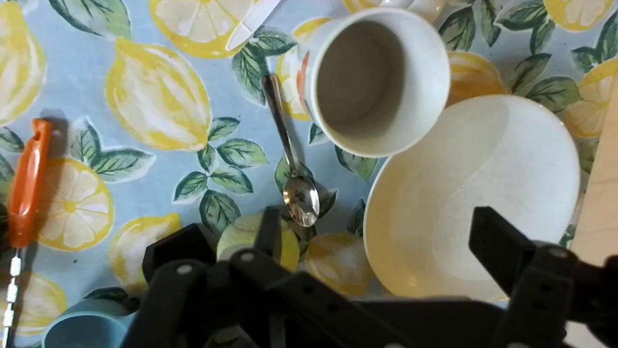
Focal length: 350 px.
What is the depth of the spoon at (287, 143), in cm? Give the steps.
True size ≈ 12.7 cm
Edge pixels: (270, 74), (308, 226)
Size in the image = √((308 - 270)² + (226 - 74)²) = 157 px
Depth = focal length · true size / size in the image = 350 · 12.7 / 157 = 28.3 cm
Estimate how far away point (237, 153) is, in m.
0.29
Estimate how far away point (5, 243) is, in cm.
28.1
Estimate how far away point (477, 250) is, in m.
0.15
